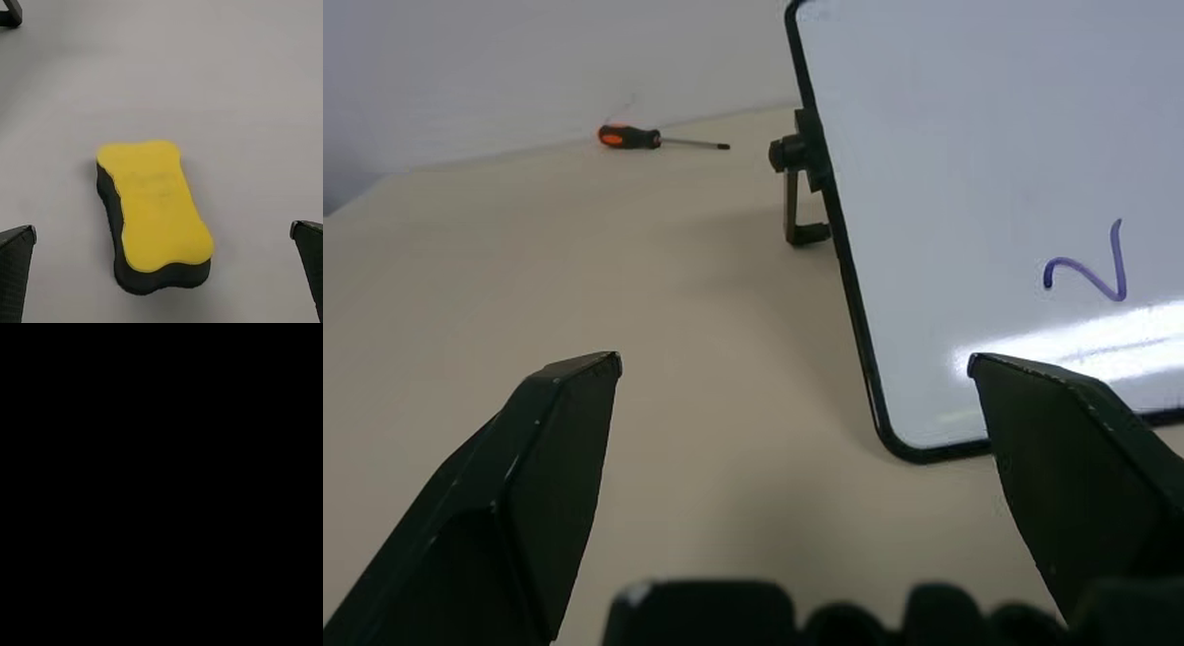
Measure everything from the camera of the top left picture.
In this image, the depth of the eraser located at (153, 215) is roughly 15 centimetres.
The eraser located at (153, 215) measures 3 centimetres across.
